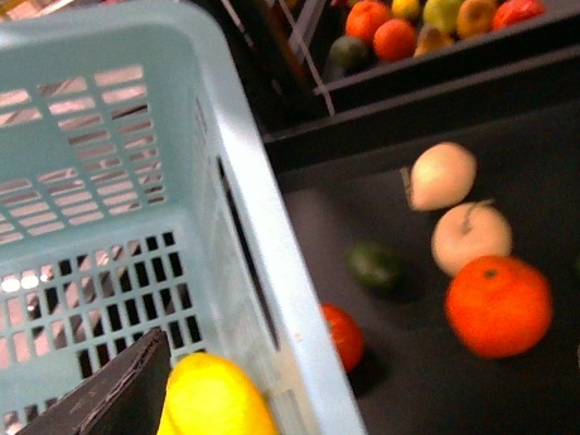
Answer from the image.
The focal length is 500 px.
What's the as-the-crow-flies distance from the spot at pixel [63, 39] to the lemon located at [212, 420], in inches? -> Approximately 8.3 inches
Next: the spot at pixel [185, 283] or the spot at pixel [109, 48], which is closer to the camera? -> The spot at pixel [109, 48]
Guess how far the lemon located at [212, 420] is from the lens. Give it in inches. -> Approximately 11.1 inches
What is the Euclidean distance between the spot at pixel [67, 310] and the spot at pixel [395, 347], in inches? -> Approximately 13.1 inches
